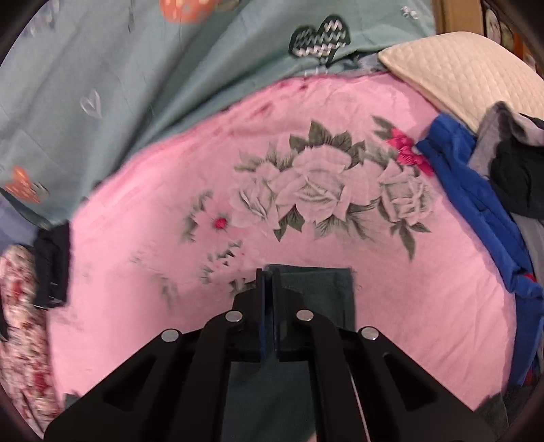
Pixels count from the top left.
Query: If you measured straight from the point at 357,264 to the point at 401,271 with a ruler, what would you get?
A) 3.0 centimeters
B) 4.3 centimeters
Result: B) 4.3 centimeters
Query: How much distance separates the camera from the point at 119,283?
A) 23.9 centimeters
B) 15.7 centimeters
C) 10.3 centimeters
Result: A) 23.9 centimeters
Query: Say the depth of the point at 357,264.
A) 29.3 centimeters
B) 9.9 centimeters
C) 17.1 centimeters
Result: C) 17.1 centimeters
Query: distance the point at 360,342 and the point at 213,291
A) 10.3 centimeters
B) 16.4 centimeters
Result: B) 16.4 centimeters
Query: Find the difference in distance from the camera, the point at 254,97 versus the point at 401,271.
A) 14.3 centimeters
B) 23.7 centimeters
Result: A) 14.3 centimeters
